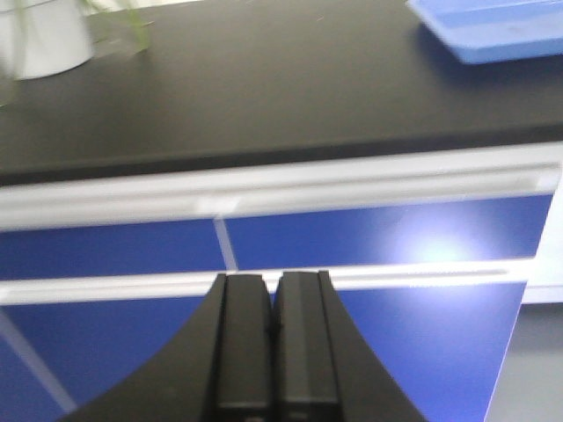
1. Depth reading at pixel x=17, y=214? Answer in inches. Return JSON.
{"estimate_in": 21.1}
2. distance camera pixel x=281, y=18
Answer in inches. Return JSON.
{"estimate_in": 32.3}
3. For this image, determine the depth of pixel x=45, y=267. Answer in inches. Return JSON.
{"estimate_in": 23.8}
